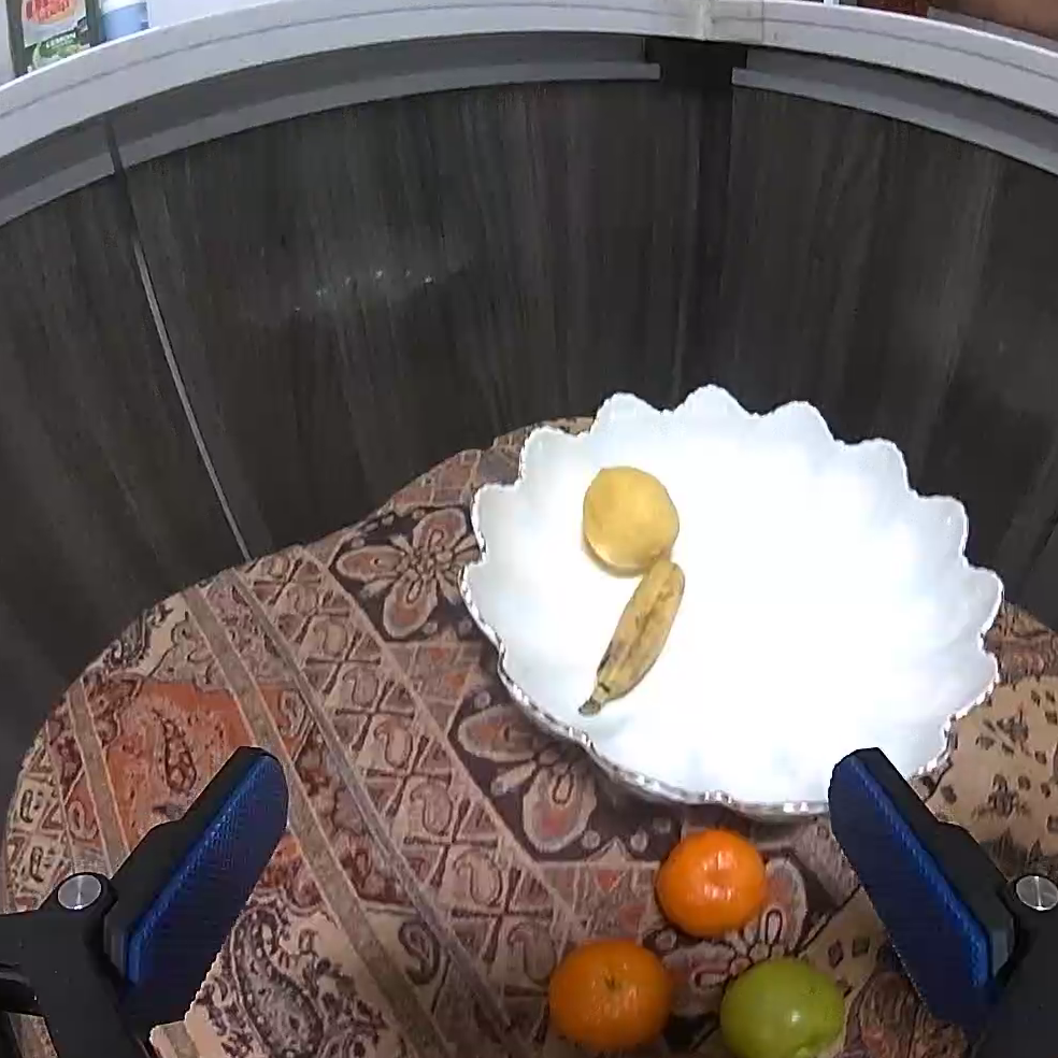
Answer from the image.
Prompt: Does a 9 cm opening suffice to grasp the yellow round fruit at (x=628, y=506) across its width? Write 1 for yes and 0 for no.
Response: 1

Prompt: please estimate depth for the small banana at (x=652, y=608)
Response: 337 mm.

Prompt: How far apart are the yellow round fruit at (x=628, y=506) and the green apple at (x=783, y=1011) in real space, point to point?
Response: 264 mm.

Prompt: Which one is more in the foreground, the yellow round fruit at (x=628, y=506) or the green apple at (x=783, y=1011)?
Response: The green apple.

